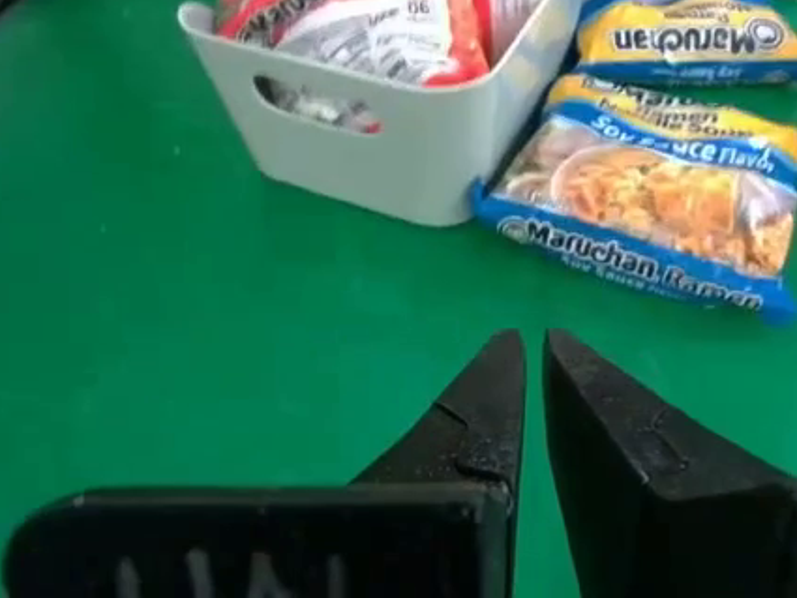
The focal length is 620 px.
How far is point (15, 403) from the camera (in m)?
0.221
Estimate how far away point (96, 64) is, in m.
0.369
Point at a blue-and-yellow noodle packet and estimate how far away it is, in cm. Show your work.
Position in the image: (646, 188)
Edges: (513, 161), (793, 222)
Size in the image = sqrt((793 - 513)^2 + (222 - 161)^2) = 287 px
Actual size: about 11.6 cm
Distance from the camera = focal length * actual size / size in the image = 620 * 11.6 / 287 = 25.1 cm
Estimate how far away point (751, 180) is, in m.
0.246
